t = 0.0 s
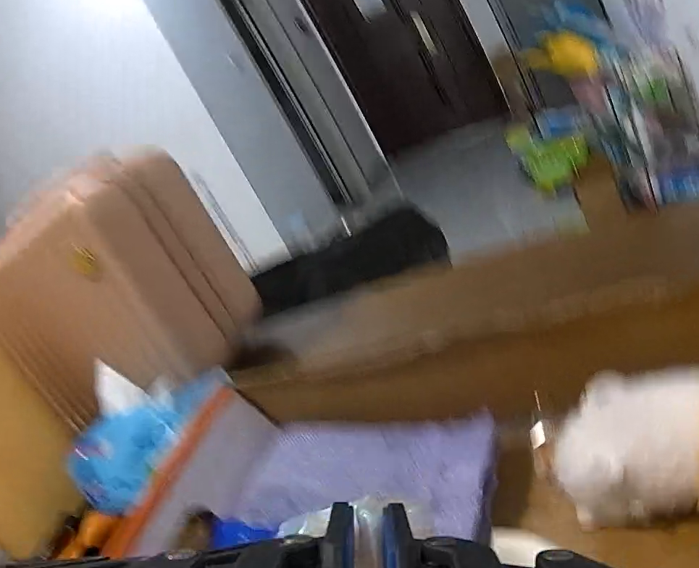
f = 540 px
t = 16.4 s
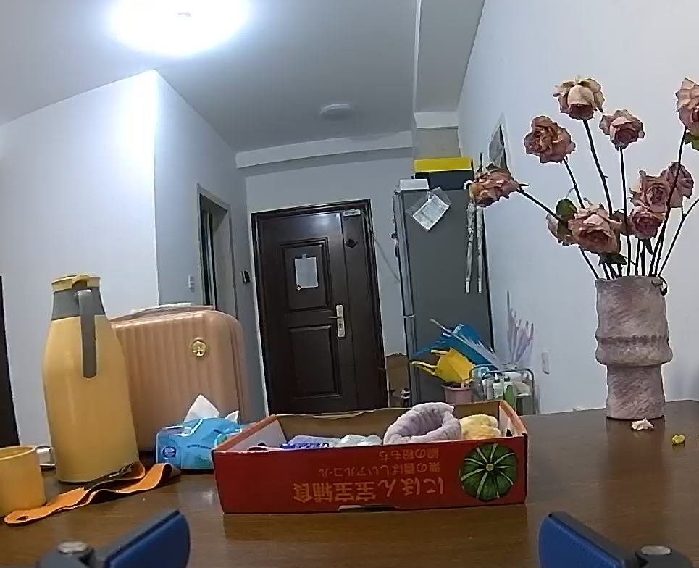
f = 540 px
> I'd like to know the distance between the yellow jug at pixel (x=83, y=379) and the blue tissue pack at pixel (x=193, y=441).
19.0 centimetres.
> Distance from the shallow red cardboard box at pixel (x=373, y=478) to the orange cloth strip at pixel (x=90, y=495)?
39.0 centimetres.
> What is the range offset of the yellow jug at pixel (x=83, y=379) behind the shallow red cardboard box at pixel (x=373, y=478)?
20.6 centimetres.
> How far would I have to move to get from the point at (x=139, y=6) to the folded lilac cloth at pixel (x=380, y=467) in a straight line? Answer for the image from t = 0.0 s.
284.2 centimetres.
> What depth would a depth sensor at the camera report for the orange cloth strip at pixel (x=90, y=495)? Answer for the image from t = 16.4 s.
61.3 centimetres.
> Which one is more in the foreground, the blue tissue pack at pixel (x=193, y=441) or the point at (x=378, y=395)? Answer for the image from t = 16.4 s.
The blue tissue pack at pixel (x=193, y=441).
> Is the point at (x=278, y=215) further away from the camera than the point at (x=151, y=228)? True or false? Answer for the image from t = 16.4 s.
True.
